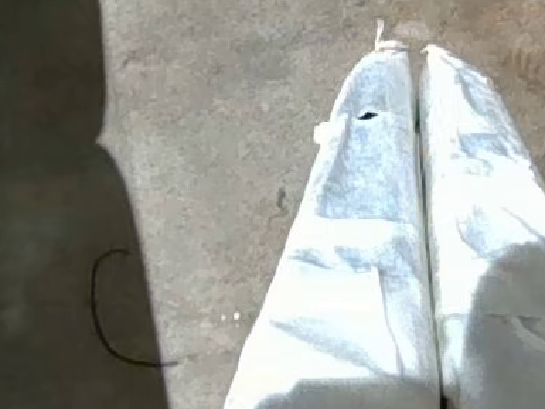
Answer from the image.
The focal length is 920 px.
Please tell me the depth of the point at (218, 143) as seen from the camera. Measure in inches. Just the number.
27.3
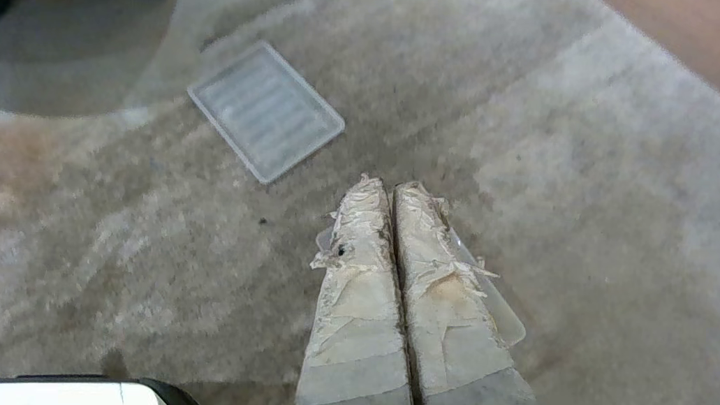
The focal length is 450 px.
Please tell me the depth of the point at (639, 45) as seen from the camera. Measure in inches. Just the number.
34.8
